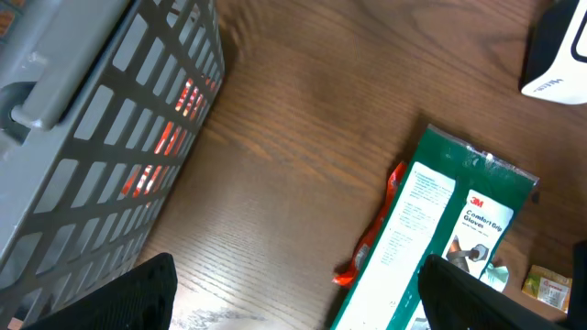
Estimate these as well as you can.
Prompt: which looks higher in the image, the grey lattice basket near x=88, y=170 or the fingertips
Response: The grey lattice basket near x=88, y=170.

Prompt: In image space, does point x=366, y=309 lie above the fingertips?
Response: No.

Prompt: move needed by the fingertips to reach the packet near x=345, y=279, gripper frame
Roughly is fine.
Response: 6 cm to the right / 21 cm down / 19 cm forward.

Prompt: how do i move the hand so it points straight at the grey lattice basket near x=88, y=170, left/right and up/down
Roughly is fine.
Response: 10 cm to the left / 0 cm up.

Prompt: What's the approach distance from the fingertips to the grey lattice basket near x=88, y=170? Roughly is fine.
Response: About 6 cm.

